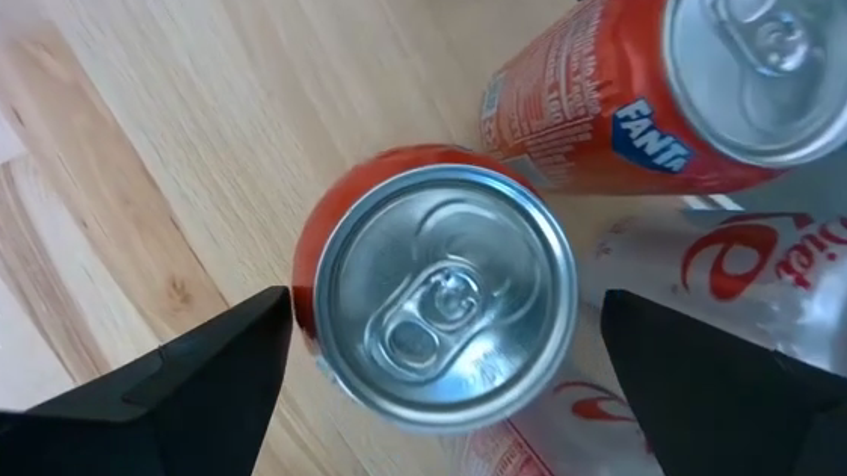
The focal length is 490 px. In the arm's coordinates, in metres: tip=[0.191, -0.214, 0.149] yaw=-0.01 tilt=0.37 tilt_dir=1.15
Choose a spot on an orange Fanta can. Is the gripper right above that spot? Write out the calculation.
Orange Fanta can: pixel (437, 302)
Going straight down, the gripper lands at: (449, 309)
Error right in the image: about -0.004 m
Error up in the image: about 0.003 m
Image right, in the arm's axes = (cos(yaw), sin(yaw)) = (cos(-0.01), sin(-0.01)) = (1.000, -0.010)
Image up, in the arm's axes = (-sin(yaw), cos(yaw)) = (0.010, 1.000)
Move = error right * image right + error up * image up = -0.004 * (1.000, -0.010) + 0.003 * (0.010, 1.000) = (-0.004, 0.003) m
Target = tip + move = (0.191, -0.214) + (-0.004, 0.003) = (0.187, -0.211) m
Distance to move = sqrt((-0.004)^2 + 0.003^2) = 0.005 m
Lined up (within 0.02 m)? 0.005 < 0.02, so yes
